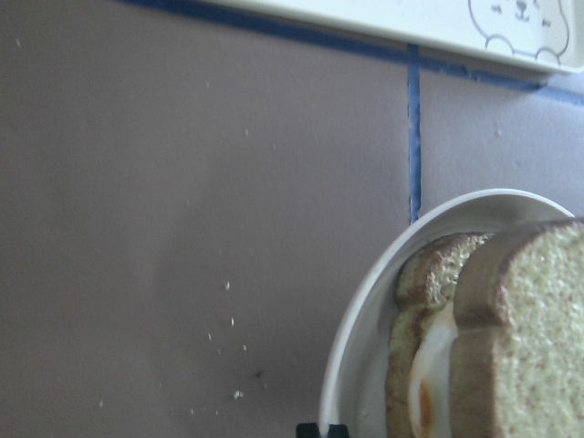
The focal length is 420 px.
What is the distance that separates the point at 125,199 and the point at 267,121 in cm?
9.1

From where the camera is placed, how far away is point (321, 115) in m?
0.263

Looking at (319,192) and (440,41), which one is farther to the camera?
(440,41)

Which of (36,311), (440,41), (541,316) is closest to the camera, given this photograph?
(541,316)

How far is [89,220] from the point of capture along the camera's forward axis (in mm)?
208

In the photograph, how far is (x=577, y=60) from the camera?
361 mm

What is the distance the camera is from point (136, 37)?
0.221 metres

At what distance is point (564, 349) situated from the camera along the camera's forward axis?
0.130m

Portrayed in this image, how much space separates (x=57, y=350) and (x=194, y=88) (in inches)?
5.88

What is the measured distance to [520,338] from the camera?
127 mm

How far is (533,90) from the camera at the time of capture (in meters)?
0.343

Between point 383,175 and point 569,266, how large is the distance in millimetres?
154

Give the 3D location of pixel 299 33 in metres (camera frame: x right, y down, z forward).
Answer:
(0.004, -0.115, 0.259)

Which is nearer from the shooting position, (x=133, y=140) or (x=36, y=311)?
(x=36, y=311)

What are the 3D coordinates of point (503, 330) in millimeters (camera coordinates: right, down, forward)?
(63, 33, 127)

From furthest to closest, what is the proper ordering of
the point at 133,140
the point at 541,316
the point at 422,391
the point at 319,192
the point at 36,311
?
the point at 319,192 → the point at 133,140 → the point at 36,311 → the point at 422,391 → the point at 541,316

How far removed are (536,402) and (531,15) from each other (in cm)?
33.4

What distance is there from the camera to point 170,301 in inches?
8.70

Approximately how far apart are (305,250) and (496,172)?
17.1 centimetres

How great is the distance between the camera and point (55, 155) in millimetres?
203

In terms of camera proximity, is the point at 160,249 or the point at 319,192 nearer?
the point at 160,249

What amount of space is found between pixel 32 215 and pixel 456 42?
11.23 inches

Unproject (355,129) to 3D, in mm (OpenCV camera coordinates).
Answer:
(40, -59, 273)
